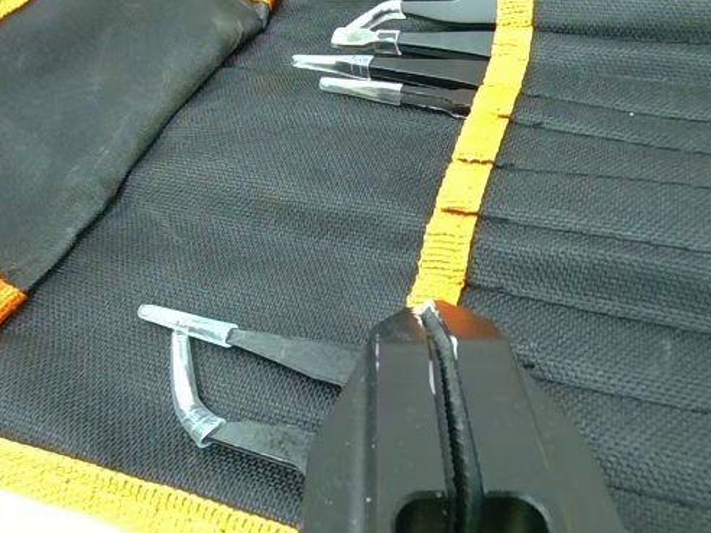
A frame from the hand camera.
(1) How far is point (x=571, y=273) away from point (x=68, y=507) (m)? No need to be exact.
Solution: 0.10m
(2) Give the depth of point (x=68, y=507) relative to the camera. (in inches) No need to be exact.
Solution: 4in
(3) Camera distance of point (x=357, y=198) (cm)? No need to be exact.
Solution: 13cm
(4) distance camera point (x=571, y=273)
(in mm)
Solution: 104mm
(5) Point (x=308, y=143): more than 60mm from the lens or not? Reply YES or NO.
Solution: YES
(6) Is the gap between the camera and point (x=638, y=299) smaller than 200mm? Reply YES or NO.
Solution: YES
